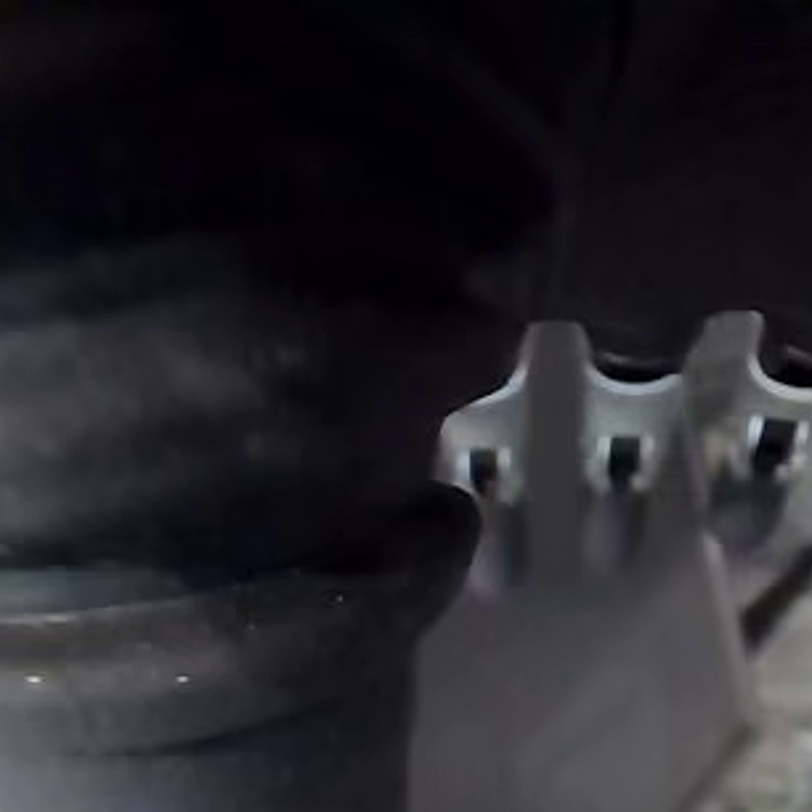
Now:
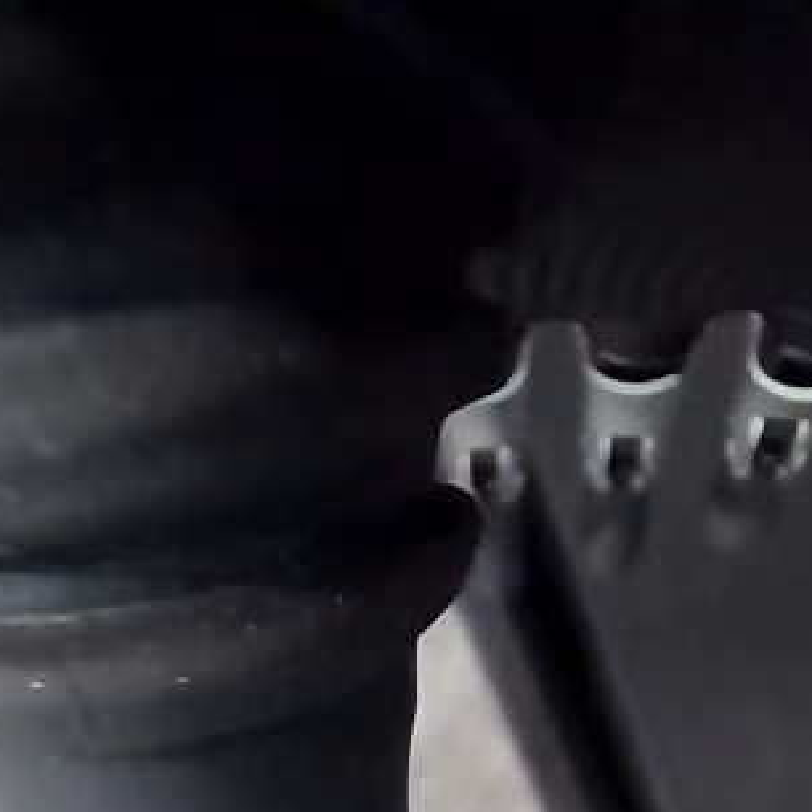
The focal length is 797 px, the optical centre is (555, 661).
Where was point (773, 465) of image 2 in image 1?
on the gripper
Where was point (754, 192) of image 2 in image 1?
on the gripper
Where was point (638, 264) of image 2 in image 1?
on the gripper
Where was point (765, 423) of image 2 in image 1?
on the gripper
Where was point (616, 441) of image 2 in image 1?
on the gripper
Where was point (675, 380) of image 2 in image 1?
on the gripper
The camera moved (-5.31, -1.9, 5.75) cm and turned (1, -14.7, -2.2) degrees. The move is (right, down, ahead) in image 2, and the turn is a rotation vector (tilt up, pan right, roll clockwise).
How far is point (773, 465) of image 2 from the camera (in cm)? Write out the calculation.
In image 1: it moves with the camera, so can't triangulate
Depth ≈ 16.5 cm
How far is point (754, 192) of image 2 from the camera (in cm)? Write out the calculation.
In image 1: it moves with the camera, so can't triangulate
Depth ≈ 7.4 cm
